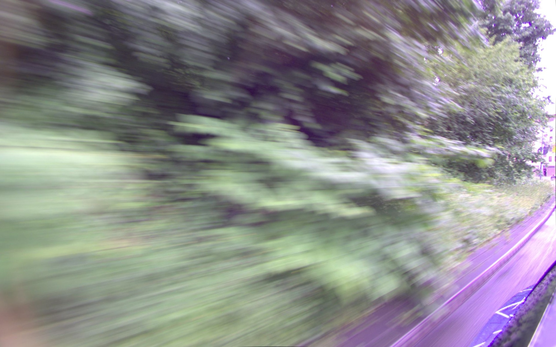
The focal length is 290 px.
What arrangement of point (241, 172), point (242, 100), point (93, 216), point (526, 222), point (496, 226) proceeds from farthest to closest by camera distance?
point (526, 222) > point (496, 226) > point (242, 100) > point (93, 216) > point (241, 172)

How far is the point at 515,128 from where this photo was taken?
12.4m

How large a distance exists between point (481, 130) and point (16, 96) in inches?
621

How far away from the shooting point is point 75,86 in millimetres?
3222

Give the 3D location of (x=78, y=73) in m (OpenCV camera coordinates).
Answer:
(-2.29, -1.10, 3.37)

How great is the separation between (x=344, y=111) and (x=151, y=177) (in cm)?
365

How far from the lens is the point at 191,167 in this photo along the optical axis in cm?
457

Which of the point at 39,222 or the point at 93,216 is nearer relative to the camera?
the point at 39,222

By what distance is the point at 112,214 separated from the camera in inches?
141

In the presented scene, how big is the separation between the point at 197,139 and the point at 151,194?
2034mm

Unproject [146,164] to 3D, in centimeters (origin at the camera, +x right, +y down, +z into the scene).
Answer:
(-178, -8, 401)

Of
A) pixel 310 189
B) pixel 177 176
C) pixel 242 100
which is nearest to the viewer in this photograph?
pixel 310 189

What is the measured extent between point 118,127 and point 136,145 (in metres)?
0.32

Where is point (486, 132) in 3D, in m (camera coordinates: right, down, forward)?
(9.35, -1.62, 12.64)

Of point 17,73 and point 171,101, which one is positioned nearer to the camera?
point 17,73

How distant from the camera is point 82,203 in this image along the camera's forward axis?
3.27 m

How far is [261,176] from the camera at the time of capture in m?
3.21

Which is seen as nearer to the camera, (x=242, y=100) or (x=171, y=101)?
(x=242, y=100)

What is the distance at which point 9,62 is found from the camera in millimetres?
3560

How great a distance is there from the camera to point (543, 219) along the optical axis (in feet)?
26.7

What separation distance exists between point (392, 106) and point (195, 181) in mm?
2863

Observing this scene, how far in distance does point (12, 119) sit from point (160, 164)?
5.46 feet

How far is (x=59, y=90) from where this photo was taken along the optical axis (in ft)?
11.2
